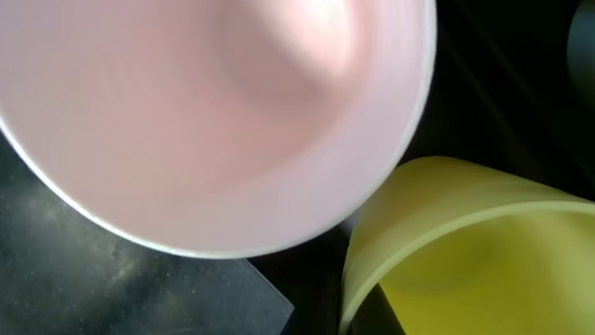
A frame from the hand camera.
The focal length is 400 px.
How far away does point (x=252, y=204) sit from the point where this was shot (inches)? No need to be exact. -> Point (x=252, y=204) sits about 4 in away.
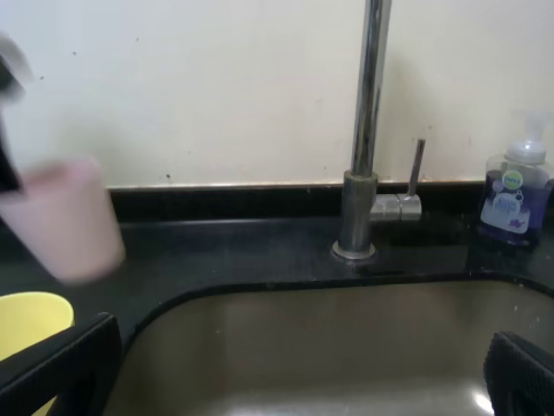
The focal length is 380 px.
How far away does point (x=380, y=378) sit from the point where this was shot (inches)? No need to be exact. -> Point (x=380, y=378) sits about 16 in away.
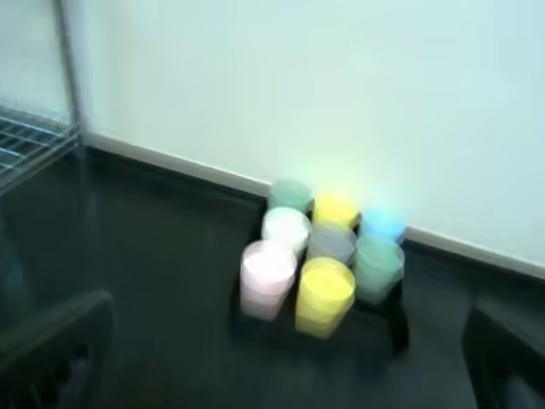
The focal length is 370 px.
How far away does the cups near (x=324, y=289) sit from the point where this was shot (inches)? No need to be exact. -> The cups near (x=324, y=289) sits about 20 in away.
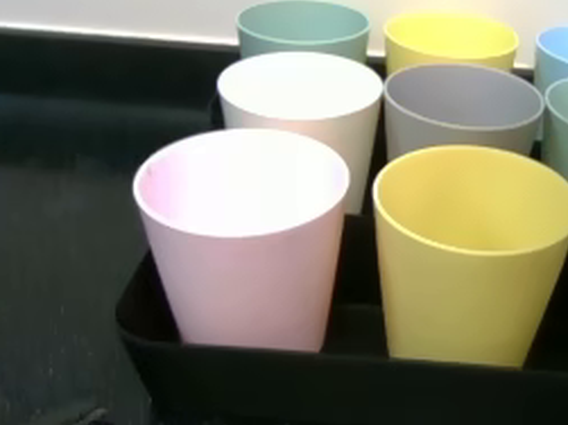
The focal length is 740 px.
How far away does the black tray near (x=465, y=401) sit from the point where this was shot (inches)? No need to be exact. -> The black tray near (x=465, y=401) sits about 10 in away.
